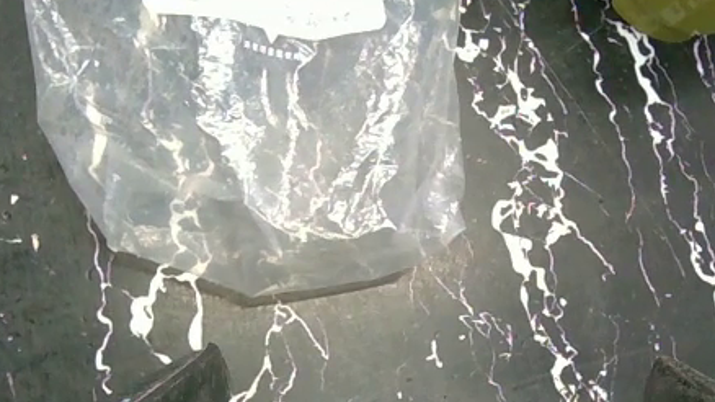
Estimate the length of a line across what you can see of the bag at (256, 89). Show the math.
Real span: about 20.7 cm
Endpoints: (36, 89), (454, 89)
Apparent span = 454 - 36 = 418 px
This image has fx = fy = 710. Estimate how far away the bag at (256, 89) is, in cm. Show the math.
Distance from the camera = focal length * real span / apparent span = 710 * 20.7 / 418 = 35.2 cm
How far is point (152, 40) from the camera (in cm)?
32.6
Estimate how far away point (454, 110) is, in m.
0.40
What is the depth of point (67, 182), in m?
0.36
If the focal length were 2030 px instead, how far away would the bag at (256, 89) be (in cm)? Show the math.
Distance from the camera = focal length * real span / apparent span = 2030 * 20.7 / 418 = 100.5 cm
